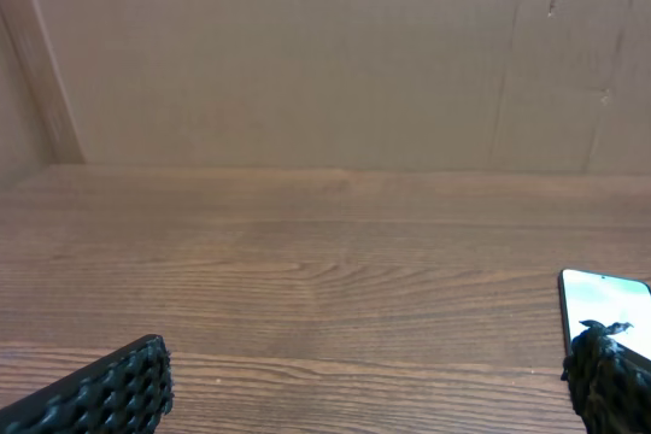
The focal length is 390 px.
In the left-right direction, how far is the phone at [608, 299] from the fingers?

8.7 in right

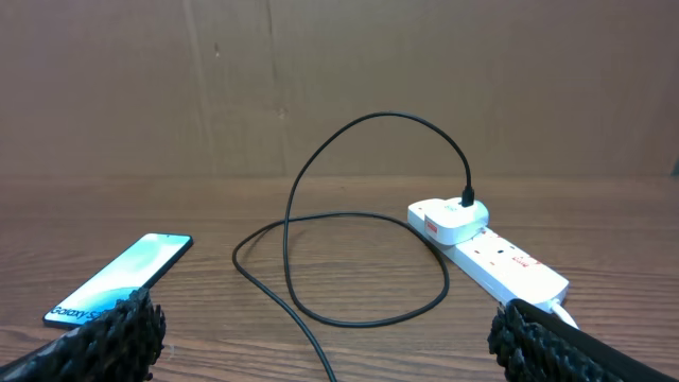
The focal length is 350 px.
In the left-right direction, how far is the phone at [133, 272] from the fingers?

9.5 in left

